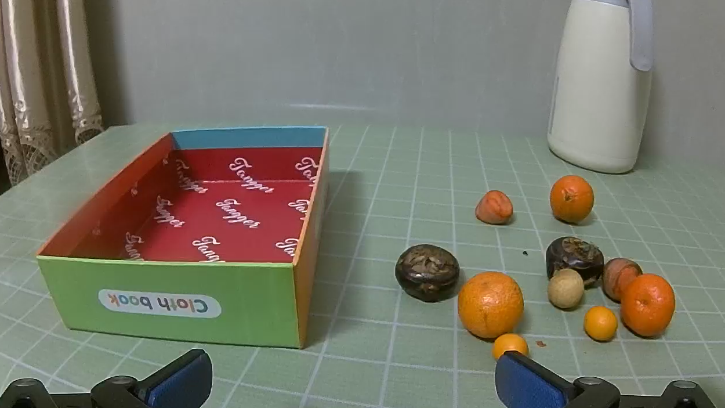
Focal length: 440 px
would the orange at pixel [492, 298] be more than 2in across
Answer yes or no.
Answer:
no
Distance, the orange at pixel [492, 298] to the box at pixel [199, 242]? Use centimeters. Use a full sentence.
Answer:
The real-world distance between the orange at pixel [492, 298] and the box at pixel [199, 242] is approximately 22.8cm.
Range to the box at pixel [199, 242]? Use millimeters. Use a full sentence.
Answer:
The distance between the lens and the box at pixel [199, 242] is 334mm.
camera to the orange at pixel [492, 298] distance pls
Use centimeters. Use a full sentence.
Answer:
The orange at pixel [492, 298] appears at a camera distance of 23.3cm.
